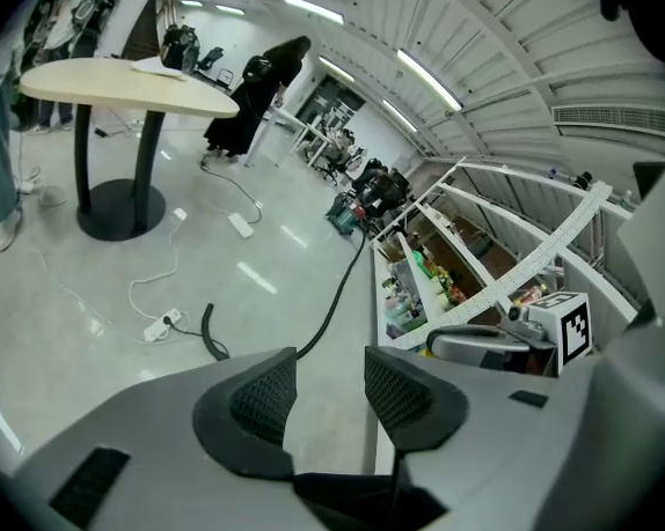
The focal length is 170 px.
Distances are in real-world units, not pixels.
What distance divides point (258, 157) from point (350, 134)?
2535 mm

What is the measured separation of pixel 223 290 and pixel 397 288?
1.565 metres

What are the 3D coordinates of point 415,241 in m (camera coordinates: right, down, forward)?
(0.967, -0.283, 1.928)

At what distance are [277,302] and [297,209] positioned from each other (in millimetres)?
1322

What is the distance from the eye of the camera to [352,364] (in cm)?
116.6

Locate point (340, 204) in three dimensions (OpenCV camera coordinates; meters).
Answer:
(0.105, -0.851, 2.341)

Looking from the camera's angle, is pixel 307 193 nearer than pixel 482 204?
No

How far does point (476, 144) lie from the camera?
2358mm

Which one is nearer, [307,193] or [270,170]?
[270,170]

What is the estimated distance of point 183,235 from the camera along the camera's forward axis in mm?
863

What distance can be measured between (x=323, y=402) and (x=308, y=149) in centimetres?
460.0

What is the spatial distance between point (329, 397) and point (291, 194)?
2.214 m

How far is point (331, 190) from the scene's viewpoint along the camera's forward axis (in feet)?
12.057

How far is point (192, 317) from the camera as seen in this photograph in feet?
2.231

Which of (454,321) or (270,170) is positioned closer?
(454,321)

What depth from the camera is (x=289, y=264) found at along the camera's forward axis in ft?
4.501

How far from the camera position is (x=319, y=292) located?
4.632 ft

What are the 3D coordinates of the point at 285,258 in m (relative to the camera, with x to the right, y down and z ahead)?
(-0.379, -0.056, 1.384)

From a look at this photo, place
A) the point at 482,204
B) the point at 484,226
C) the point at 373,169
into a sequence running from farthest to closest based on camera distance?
the point at 373,169, the point at 484,226, the point at 482,204

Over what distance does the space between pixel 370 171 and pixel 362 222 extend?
1232mm

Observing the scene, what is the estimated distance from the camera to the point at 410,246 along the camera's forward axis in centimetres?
191.9

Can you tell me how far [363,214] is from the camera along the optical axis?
7.663ft

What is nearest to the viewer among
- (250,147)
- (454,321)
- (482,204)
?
(454,321)
